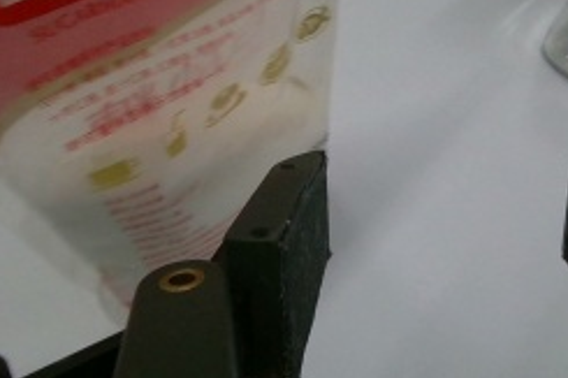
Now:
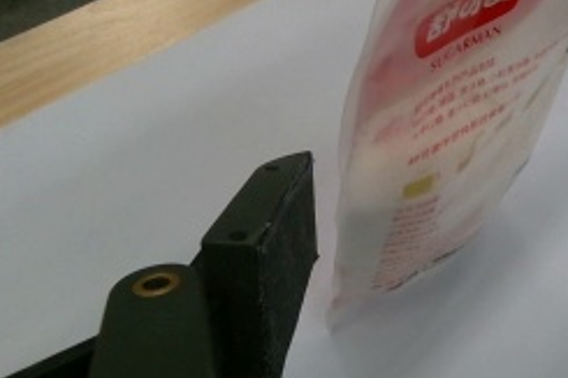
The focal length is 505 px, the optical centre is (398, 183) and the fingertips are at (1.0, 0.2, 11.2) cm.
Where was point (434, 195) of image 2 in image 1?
[150, 183]
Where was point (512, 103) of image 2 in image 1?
[215, 76]
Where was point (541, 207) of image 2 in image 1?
[373, 186]
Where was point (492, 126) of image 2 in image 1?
[200, 102]
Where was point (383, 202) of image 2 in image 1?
[73, 196]
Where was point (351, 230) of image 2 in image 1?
[67, 229]
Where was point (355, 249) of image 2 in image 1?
[98, 249]
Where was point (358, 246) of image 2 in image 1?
[98, 246]
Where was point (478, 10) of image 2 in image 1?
out of view
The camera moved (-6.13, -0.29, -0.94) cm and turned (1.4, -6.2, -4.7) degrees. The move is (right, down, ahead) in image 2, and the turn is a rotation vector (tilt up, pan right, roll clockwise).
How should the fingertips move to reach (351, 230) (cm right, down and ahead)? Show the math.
In image 1: (67, 229)
Lens distortion: small
Corrected for the turn = (67, 229) rotated by (-1.4, 6.2, 4.7) degrees = (137, 215)
Parallax in x = 137 - 351 = -214 px
Pixels from centre = 137 - 398 = -261 px
Depth = (focal length · move right - pixels from centre · move ahead) / parallax = (505 · (-6.13) - (-261) · (-0.94)) / (-214) = (-3095.65 - 245.34) / (-214) = -3340.99 / (-214) = 15.6 cm
Right of the camera = (x - centre x) · depth / focal length = (351 - 398) · 15.6 / 505 = -1.5 cm
Down from the camera = (y - centre y) · depth / focal length = (230 - 183) · 15.6 / 505 = 1.5 cm
From the fingertips = (right, down, depth) - fingertips = (-1.5, 1.5, 15.6) - (1.0, 0.2, 11.2) = (-2.5, 1.3, 4.4) cm
Between the fingers? no
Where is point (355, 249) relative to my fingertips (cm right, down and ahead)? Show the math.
In image 1: (98, 249)
Lens distortion: small
Corrected for the turn = (98, 249) rotated by (-1.4, 6.2, 4.7) degrees = (162, 236)
Parallax in x = 162 - 355 = -193 px
Pixels from centre = 162 - 398 = -236 px
Depth = (focal length · move right - pixels from centre · move ahead) / parallax = (505 · (-6.13) - (-236) · (-0.94)) / (-193) = (-3095.65 - 221.84) / (-193) = -3317.49 / (-193) = 17.2 cm
Right of the camera = (x - centre x) · depth / focal length = (355 - 398) · 17.2 / 505 = -1.5 cm
Down from the camera = (y - centre y) · depth / focal length = (249 - 183) · 17.2 / 505 = 2.2 cm
From the fingertips = (right, down, depth) - fingertips = (-1.5, 2.2, 17.2) - (1.0, 0.2, 11.2) = (-2.5, 2.0, 6.0) cm
Between the fingers? no
